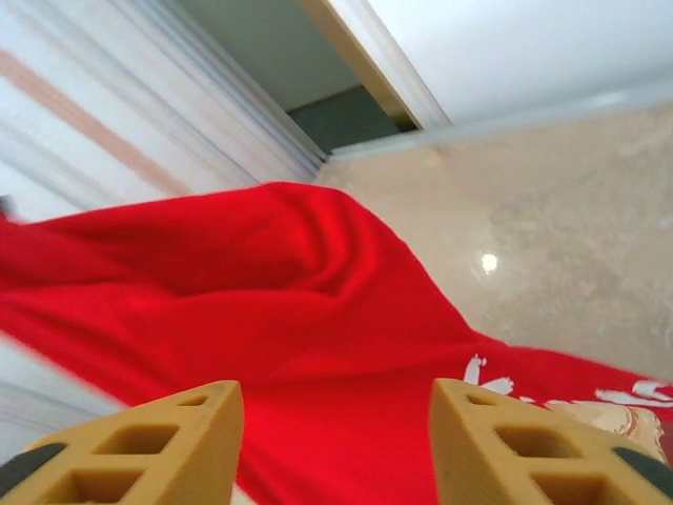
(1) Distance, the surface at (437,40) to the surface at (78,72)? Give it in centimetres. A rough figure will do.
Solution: 58
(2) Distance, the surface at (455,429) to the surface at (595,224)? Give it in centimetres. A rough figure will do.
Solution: 42
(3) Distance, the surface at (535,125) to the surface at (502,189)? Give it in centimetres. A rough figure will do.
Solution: 11
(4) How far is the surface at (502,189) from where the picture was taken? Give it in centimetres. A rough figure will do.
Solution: 52
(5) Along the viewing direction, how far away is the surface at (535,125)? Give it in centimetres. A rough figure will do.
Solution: 55
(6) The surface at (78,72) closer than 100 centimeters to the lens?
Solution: yes
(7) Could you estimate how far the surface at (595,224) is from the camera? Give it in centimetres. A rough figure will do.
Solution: 41
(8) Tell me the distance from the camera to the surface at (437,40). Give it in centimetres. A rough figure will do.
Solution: 63
